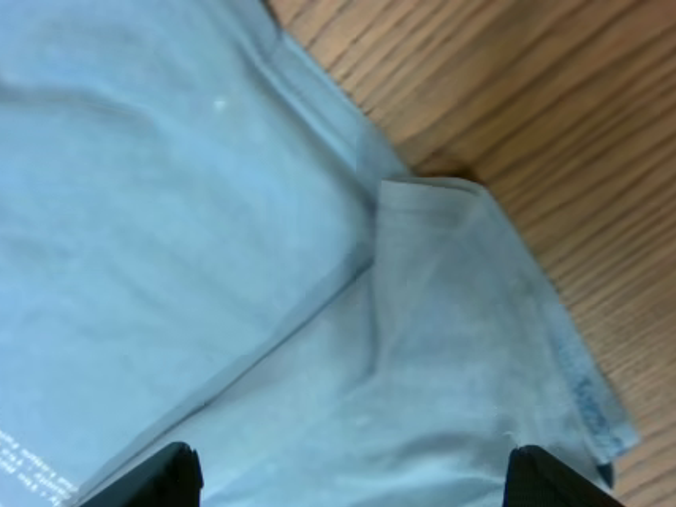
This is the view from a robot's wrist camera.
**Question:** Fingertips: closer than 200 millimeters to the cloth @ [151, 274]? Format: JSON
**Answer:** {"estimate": true}

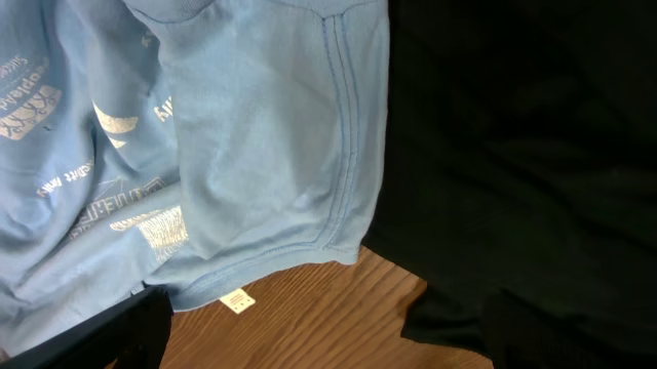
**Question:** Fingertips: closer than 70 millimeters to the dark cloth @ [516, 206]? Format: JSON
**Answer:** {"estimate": false}

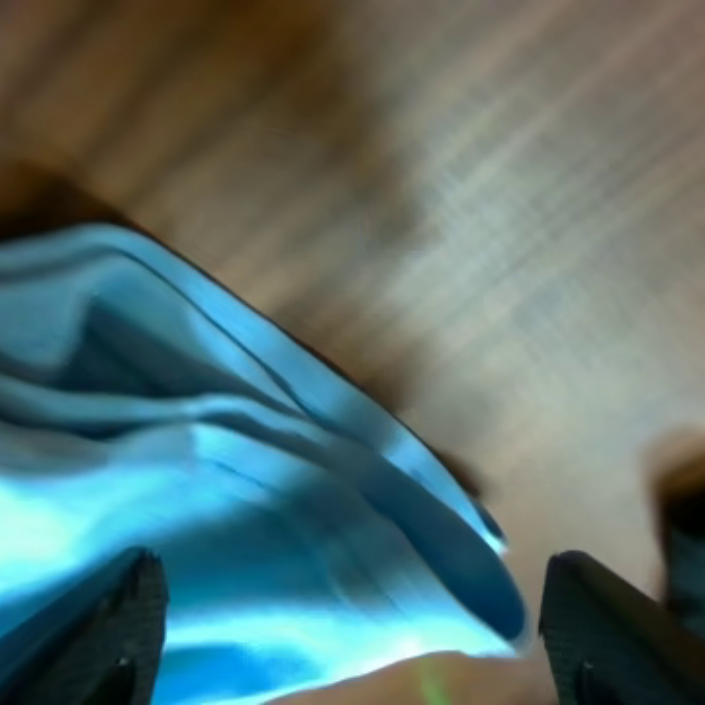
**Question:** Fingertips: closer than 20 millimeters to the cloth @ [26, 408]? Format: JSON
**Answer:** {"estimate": false}

